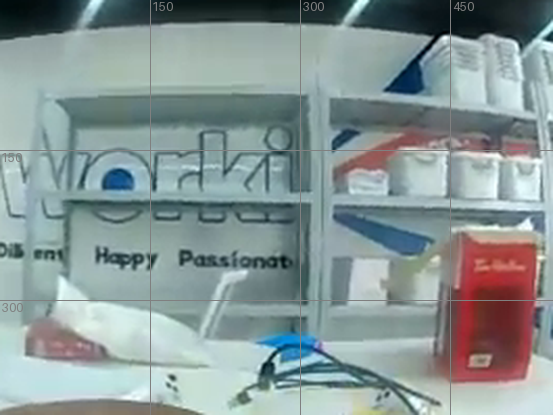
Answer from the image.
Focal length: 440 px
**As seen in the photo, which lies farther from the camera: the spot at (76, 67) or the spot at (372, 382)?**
The spot at (76, 67).

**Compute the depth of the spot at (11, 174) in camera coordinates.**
2.64 meters.

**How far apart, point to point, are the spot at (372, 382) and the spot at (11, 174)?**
2.88 meters.

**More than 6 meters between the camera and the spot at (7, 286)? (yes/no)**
No.

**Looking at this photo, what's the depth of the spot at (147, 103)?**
2.43 meters.

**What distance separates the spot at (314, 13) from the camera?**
3.02 meters.

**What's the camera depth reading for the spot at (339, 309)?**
2.22 meters.

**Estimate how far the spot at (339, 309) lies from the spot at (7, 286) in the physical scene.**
2.12 meters.

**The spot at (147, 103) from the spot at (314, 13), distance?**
1.44 meters.

